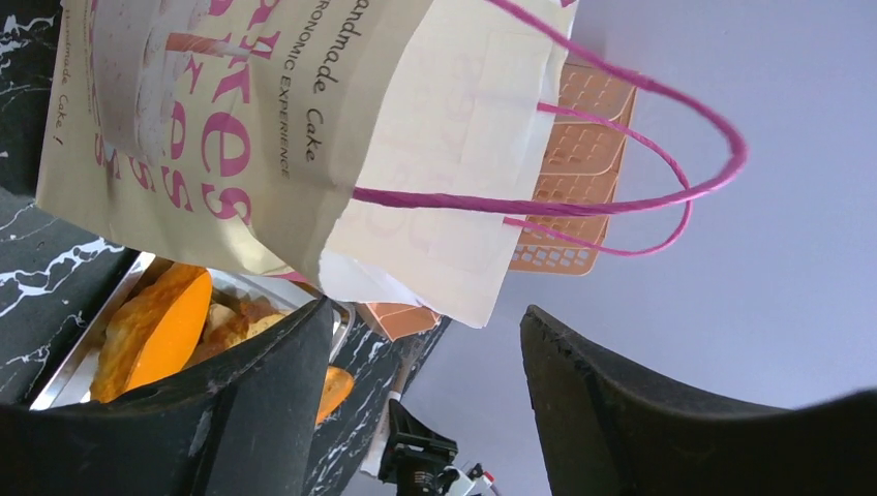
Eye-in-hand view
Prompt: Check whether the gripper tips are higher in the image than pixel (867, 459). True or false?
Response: True

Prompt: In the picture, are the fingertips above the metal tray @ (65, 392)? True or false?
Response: True

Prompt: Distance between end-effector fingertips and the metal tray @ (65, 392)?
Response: 0.346 m

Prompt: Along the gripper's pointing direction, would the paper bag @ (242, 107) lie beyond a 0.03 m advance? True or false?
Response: True

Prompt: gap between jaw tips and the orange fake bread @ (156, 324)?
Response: 0.278 m

